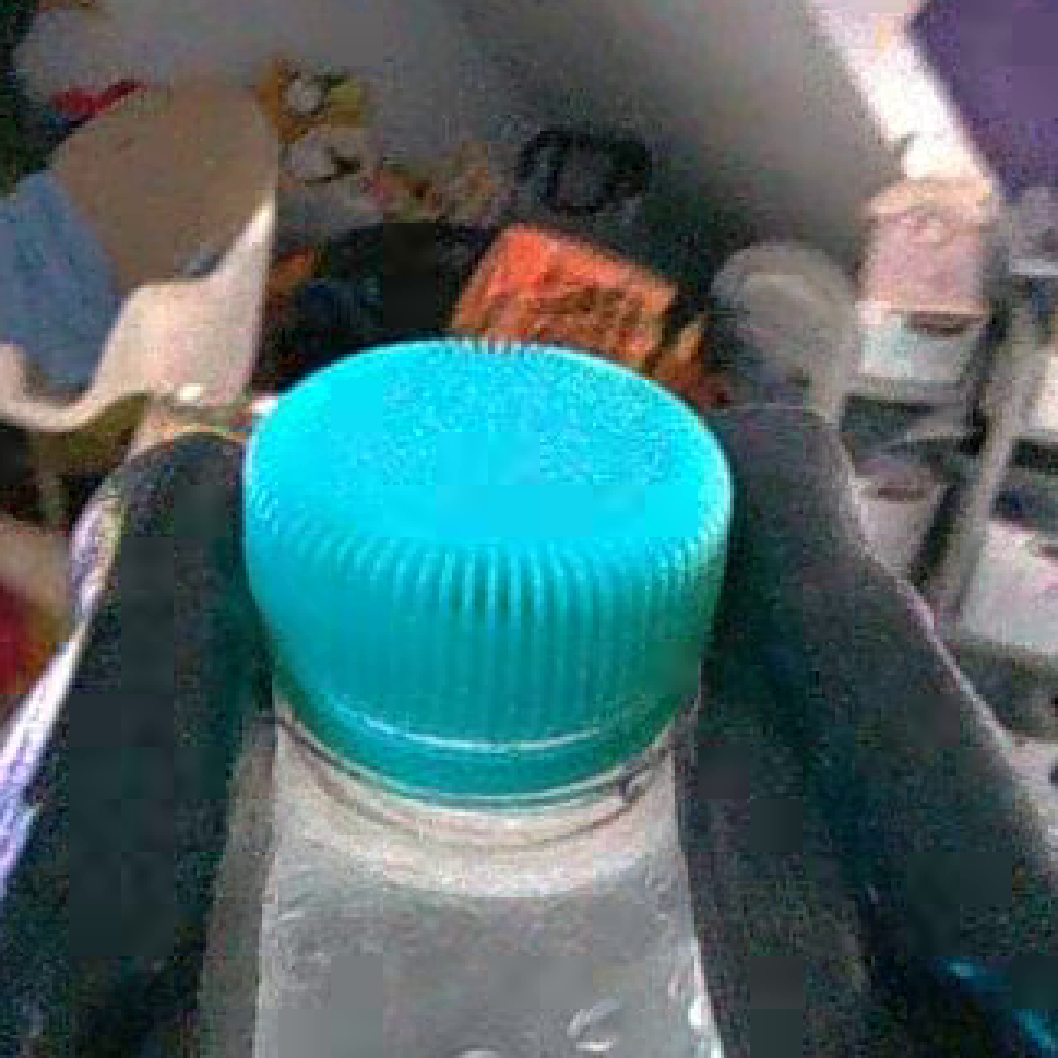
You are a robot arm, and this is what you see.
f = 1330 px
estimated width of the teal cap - 28 millimeters
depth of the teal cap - 72 millimeters
